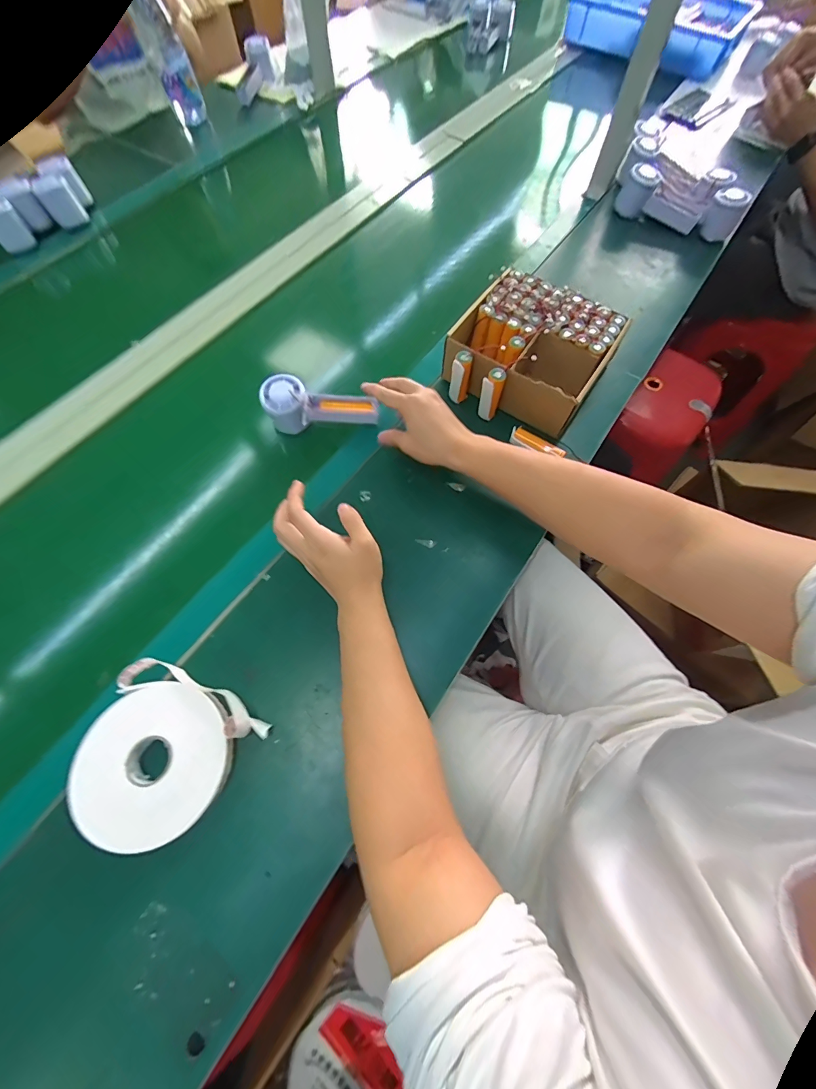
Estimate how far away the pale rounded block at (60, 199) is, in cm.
69.5
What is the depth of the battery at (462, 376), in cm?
51.8
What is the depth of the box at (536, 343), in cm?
53.6
